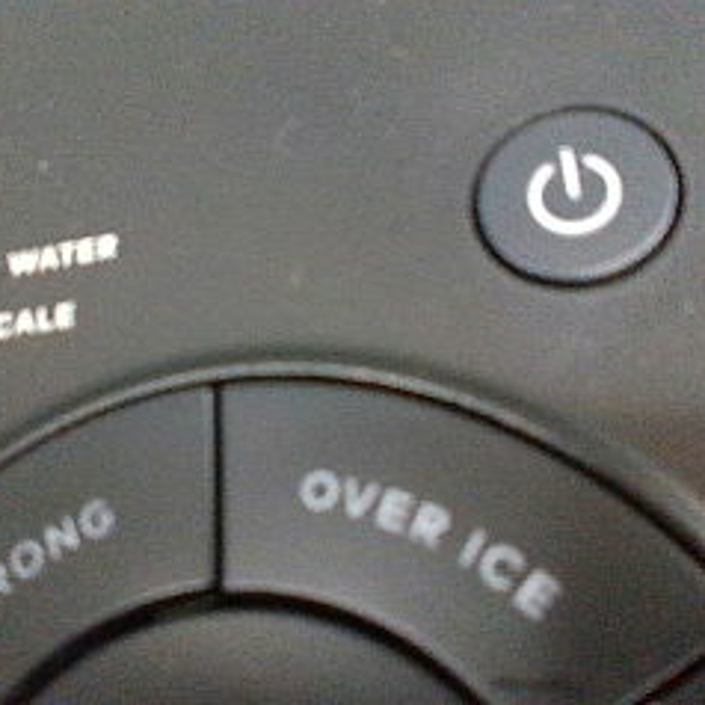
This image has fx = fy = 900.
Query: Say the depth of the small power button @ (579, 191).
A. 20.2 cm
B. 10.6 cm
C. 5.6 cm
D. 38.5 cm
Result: C
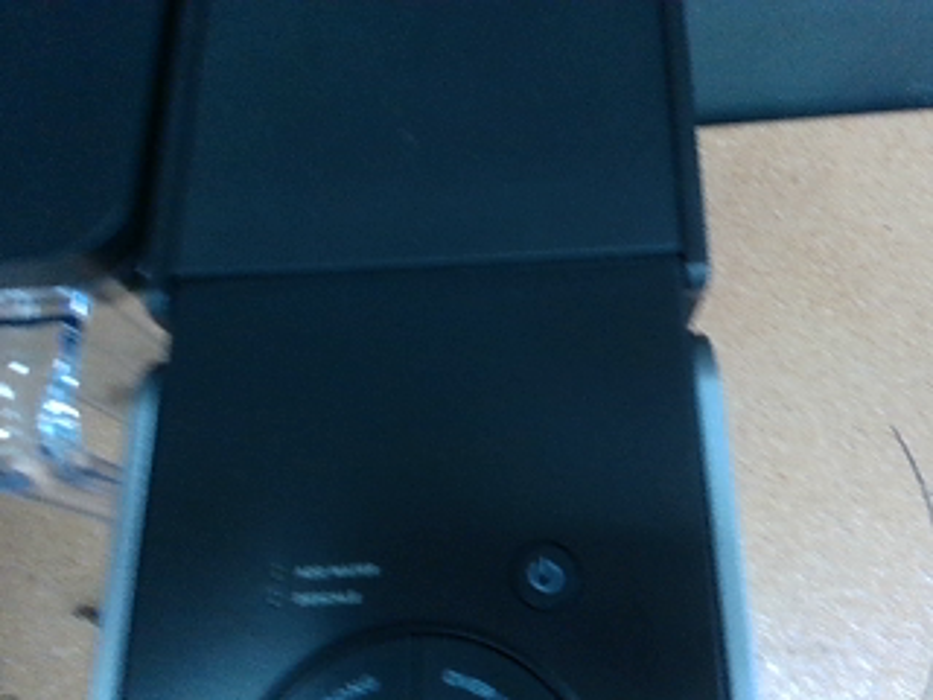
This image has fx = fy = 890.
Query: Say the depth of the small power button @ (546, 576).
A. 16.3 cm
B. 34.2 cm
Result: A
